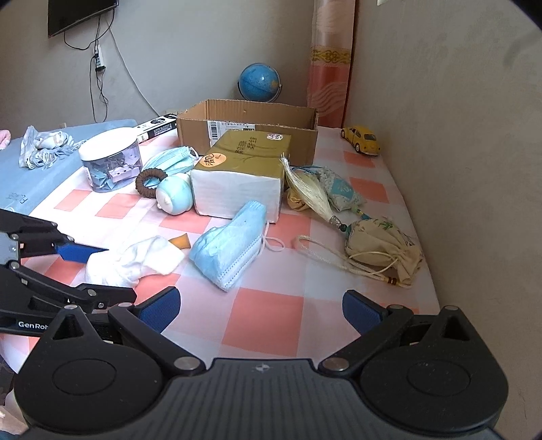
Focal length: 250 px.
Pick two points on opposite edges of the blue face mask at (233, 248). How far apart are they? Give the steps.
Actual size ≈ 7.9 cm
Endpoints: (201, 272), (268, 222)
Apparent size = √((268 - 201)² + (272 - 222)²) = 84 px
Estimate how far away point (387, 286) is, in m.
0.214
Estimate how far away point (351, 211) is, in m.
0.299
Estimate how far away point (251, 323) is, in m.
0.186
